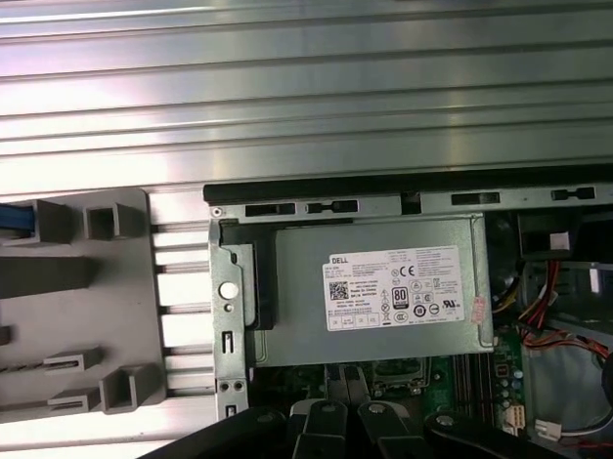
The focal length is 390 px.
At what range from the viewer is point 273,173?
1.234 feet

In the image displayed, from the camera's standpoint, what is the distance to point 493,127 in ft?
1.24

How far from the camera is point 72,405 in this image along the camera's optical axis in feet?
1.11

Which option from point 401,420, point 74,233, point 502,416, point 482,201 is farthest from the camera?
point 74,233

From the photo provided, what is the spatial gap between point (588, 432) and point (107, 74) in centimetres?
57.7

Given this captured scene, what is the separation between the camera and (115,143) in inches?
14.90

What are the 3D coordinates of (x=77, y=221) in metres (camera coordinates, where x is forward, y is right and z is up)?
(0.368, -0.219, 0.008)

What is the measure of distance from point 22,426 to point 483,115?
1.755 ft

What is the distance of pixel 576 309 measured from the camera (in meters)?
0.35

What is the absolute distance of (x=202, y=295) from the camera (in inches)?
14.57

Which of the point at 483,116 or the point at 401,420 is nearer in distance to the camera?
the point at 401,420

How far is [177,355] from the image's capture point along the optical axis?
14.45 inches

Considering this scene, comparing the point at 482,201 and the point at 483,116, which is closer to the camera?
the point at 482,201

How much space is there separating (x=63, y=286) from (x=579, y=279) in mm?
468

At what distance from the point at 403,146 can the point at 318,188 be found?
0.20m

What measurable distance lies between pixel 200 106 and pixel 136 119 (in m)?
0.07

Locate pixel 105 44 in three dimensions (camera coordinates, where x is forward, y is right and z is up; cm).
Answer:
(38.3, -20.1, 18.4)

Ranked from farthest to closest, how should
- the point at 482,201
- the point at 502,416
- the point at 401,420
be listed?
the point at 502,416 → the point at 482,201 → the point at 401,420

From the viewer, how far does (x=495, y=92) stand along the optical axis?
0.38 meters

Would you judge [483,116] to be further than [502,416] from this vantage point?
Yes

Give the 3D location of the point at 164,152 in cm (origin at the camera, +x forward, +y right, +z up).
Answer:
(37.8, -13.8, 7.5)

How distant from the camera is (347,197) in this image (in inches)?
8.22

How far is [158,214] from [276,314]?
0.701ft
